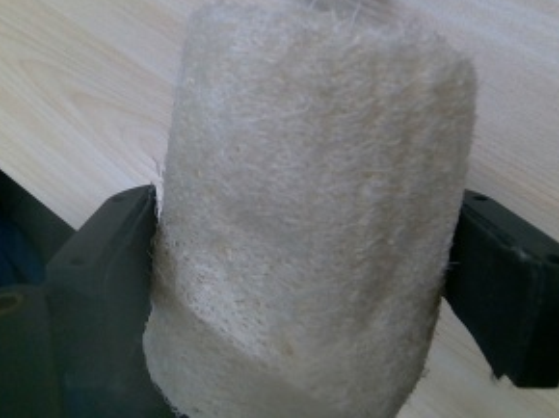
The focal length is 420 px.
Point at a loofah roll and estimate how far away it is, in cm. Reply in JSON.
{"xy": [311, 216], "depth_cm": 6.7}
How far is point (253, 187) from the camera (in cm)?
6.8
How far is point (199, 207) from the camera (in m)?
0.07
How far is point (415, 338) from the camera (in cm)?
7.8
